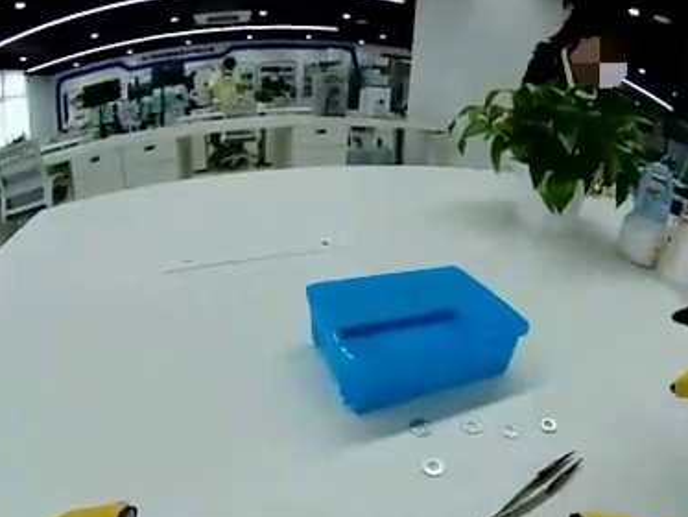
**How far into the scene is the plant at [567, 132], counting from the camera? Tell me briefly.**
Depth: 0.554 m.

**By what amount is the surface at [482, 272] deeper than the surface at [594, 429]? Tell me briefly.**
Just about 0.265 m.

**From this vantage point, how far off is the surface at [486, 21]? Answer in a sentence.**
I'd say 2.621 m.

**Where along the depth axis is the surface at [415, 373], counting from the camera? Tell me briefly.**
About 0.285 m from the camera.

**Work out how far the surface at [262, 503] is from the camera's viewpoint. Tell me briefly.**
Roughly 0.209 m from the viewpoint.

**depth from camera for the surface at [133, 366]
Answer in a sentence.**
Its depth is about 0.321 m.

